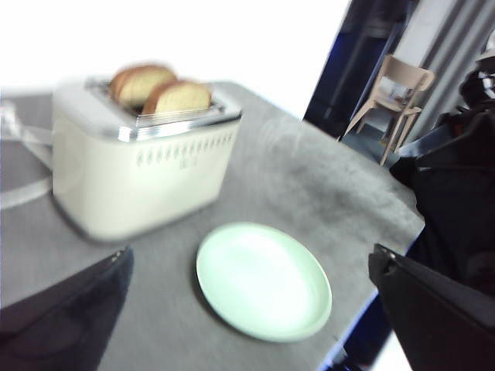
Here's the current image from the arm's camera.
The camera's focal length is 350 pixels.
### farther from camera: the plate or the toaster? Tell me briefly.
The plate.

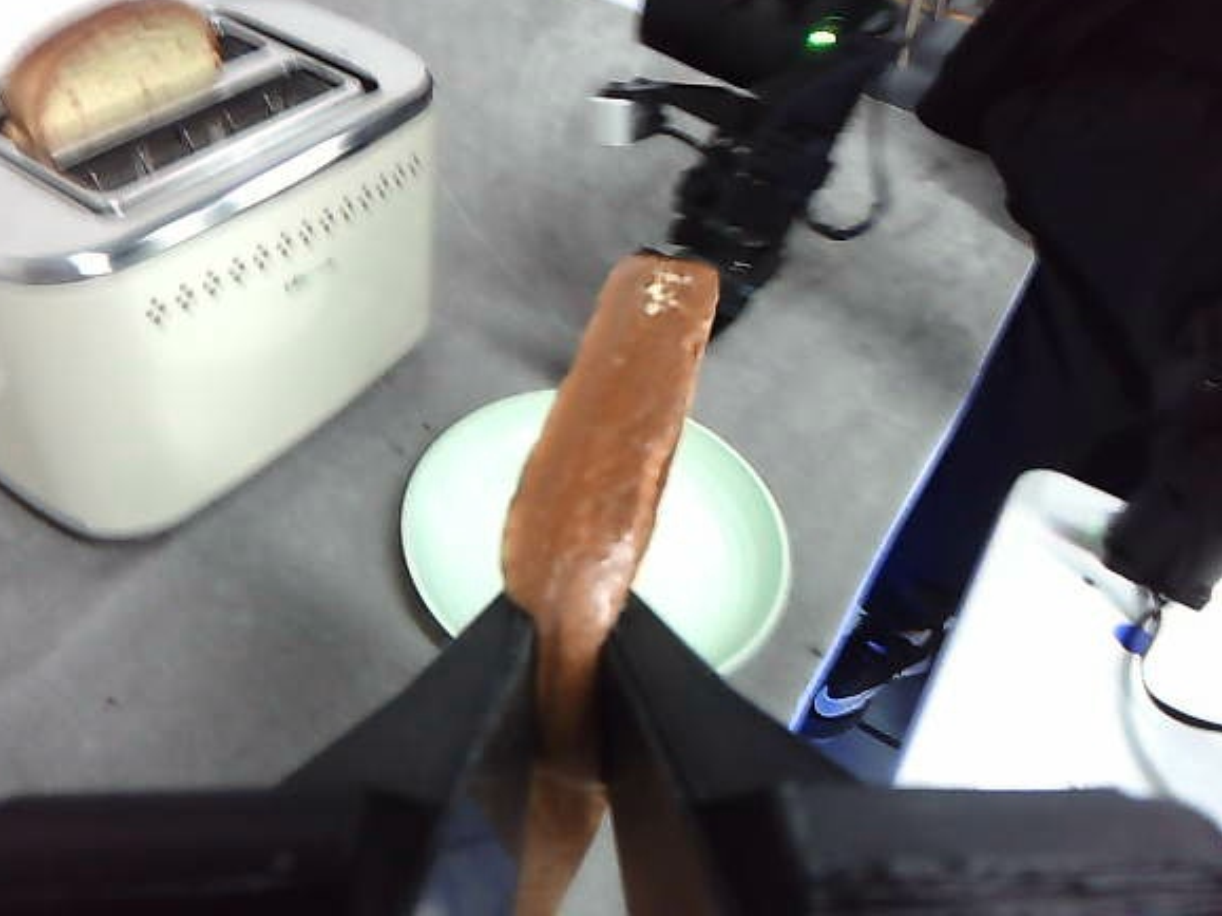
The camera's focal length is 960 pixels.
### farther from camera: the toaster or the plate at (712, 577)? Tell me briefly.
The plate.

